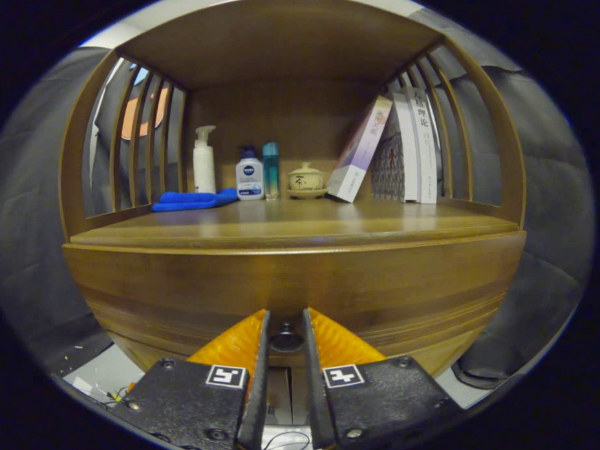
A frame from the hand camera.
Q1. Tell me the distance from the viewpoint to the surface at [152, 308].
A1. about 133 millimeters

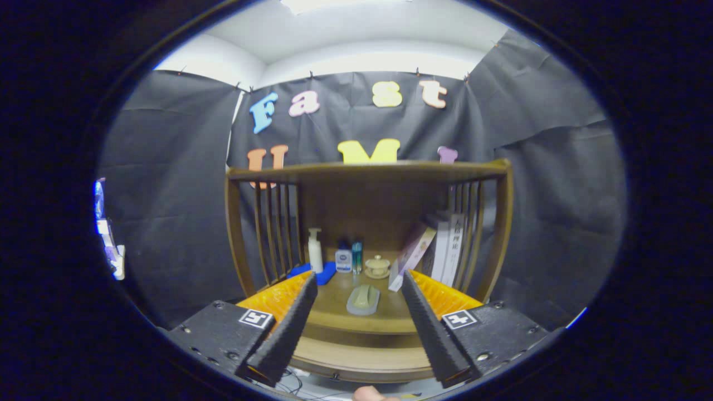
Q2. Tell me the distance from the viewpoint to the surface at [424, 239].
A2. about 433 millimeters

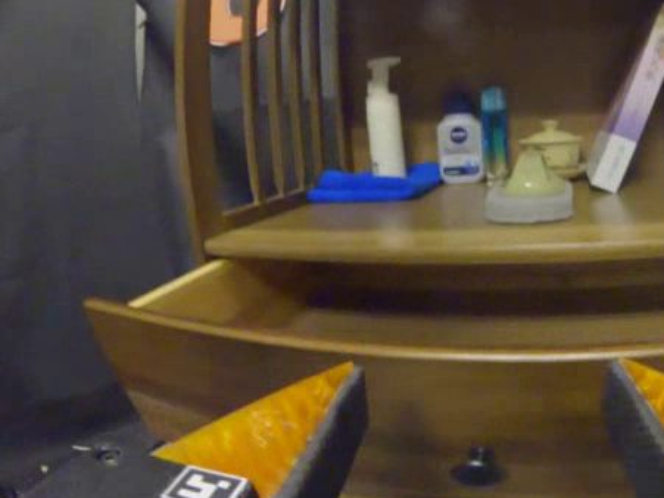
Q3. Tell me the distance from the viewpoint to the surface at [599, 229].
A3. about 308 millimeters

